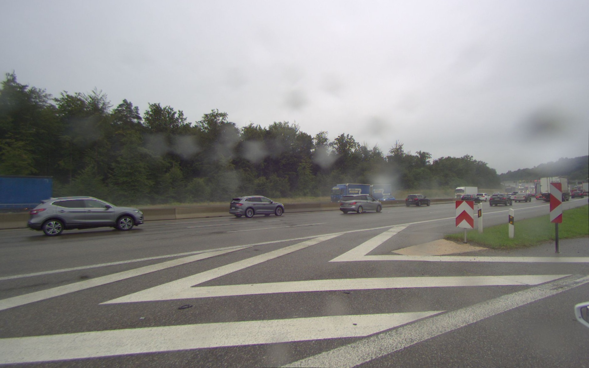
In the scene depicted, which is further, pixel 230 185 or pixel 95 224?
pixel 230 185

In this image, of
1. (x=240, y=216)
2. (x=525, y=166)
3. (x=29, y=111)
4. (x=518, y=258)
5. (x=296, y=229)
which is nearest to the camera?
(x=518, y=258)

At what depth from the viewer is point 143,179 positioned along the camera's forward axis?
62105 mm

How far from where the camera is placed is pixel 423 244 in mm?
7810

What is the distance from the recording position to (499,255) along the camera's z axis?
6869 millimetres

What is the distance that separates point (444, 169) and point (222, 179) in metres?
70.0

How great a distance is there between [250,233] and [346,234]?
135 inches

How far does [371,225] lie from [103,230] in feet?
38.9

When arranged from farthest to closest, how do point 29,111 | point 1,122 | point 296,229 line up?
point 29,111, point 1,122, point 296,229

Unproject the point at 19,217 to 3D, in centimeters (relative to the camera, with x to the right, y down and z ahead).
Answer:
(-1083, 117, 1179)

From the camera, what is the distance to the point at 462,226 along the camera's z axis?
862 centimetres

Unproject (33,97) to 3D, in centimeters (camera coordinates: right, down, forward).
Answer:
(-5639, -1836, 6467)

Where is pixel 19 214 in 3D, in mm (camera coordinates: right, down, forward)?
(-10828, 1070, 11806)

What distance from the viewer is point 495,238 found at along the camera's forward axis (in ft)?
27.7

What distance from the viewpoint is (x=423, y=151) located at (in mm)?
9029

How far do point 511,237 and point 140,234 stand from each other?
12.3 meters

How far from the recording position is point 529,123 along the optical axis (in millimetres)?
8127

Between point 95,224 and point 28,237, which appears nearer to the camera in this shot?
point 28,237

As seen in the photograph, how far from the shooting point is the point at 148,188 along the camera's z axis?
68.0 meters

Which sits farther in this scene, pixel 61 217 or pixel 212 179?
pixel 212 179

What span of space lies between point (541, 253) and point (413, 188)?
3419 millimetres

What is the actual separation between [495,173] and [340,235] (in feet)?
15.4

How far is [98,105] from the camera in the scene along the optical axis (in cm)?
7334
